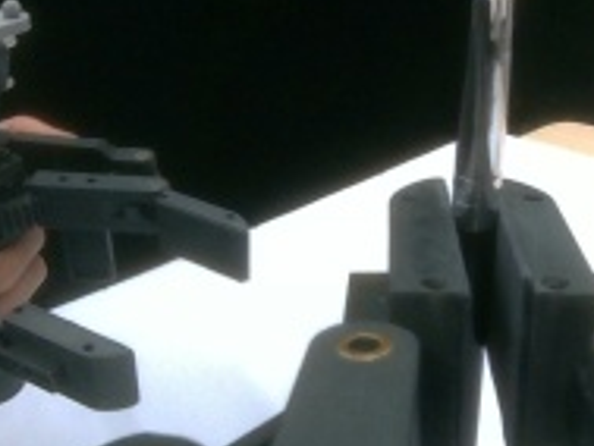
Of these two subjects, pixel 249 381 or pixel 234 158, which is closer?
pixel 249 381

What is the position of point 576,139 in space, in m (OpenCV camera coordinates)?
(0.256, -0.076, 0.592)

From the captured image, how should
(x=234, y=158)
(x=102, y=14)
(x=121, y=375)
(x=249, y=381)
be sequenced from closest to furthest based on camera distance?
(x=121, y=375), (x=249, y=381), (x=102, y=14), (x=234, y=158)

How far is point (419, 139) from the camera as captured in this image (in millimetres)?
1479

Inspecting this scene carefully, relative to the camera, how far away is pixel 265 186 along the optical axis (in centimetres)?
136.0

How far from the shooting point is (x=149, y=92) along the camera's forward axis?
1.224 meters

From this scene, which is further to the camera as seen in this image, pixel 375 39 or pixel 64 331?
pixel 375 39

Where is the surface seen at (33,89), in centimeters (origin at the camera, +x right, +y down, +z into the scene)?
(-41.4, -21.5, 115.5)

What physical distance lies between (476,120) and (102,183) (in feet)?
0.678

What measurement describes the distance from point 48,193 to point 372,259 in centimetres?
24.3

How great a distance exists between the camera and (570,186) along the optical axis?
48.4cm

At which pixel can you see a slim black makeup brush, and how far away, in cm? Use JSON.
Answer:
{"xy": [488, 80], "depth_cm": 9.1}

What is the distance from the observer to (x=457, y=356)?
7.8 centimetres

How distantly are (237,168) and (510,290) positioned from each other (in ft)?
4.112

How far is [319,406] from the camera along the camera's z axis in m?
0.064

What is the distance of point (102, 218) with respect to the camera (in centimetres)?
27.9

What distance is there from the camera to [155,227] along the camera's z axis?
278 mm
